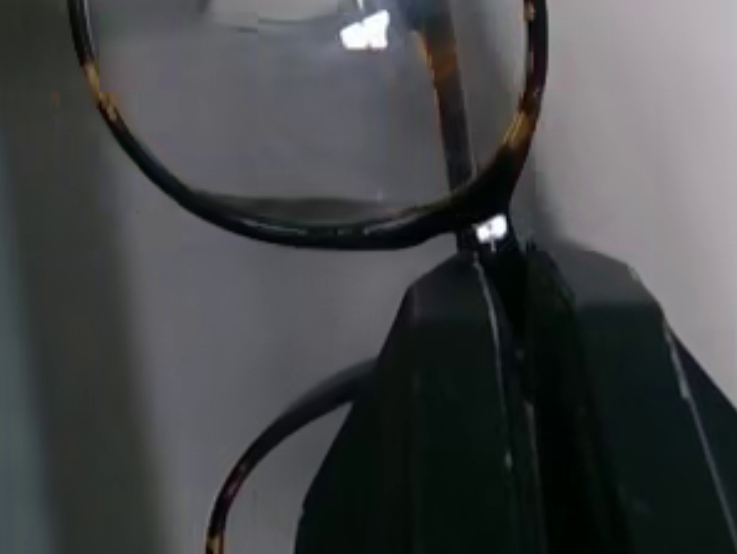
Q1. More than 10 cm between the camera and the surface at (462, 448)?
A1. No.

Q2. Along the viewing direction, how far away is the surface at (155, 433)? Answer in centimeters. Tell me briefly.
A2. Depth: 16.0 cm.

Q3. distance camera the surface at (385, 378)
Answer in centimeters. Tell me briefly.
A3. Around 7.5 cm.

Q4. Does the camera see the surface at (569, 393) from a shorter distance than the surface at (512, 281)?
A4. Yes.

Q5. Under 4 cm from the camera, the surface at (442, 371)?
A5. No.

